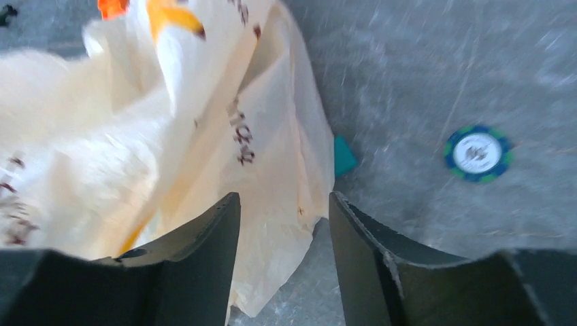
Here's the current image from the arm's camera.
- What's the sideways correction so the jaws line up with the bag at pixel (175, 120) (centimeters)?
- left: 4.7 cm
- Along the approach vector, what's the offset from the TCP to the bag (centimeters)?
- roughly 1.3 cm
